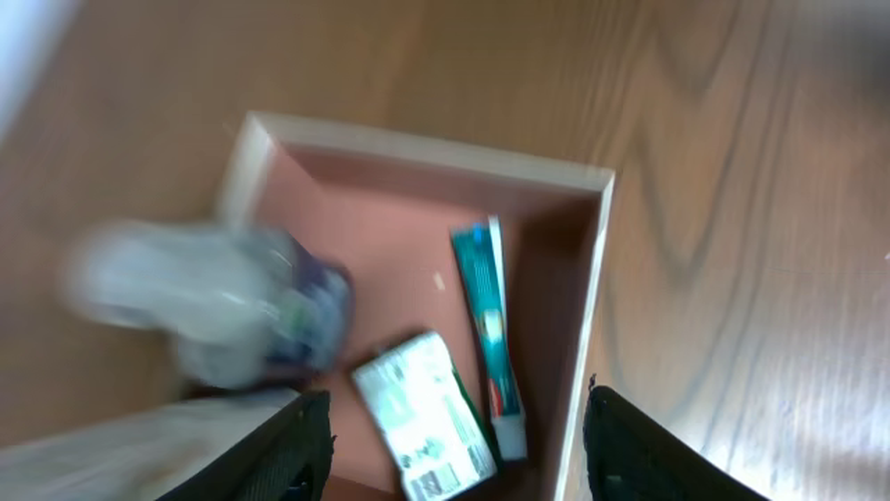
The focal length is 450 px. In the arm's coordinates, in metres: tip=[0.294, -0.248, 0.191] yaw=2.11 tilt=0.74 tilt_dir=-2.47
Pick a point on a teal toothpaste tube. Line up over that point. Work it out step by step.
Teal toothpaste tube: pixel (477, 244)
Spot straight below the gripper: (482, 391)
Gap right in the image ≈ -0.001 m
Gap up in the image ≈ 0.093 m
Image right, in the arm's axes = (cos(yaw), sin(yaw)) = (cos(2.11), sin(2.11)) = (-0.513, 0.858)
Image up, in the arm's axes = (-sin(yaw), cos(yaw)) = (-0.858, -0.513)
Move = gap right × image right + gap up × image up = -0.001 × (-0.513, 0.858) + 0.093 × (-0.858, -0.513) = (-0.079, -0.049) m
New position = tip + move = (0.294, -0.248) + (-0.079, -0.049) = (0.215, -0.297) m
Distance to move = √((-0.079)² + (-0.049)²) = 0.093 m
Lined up before the move (within 0.02 m)? 0.093 ≥ 0.02, so no
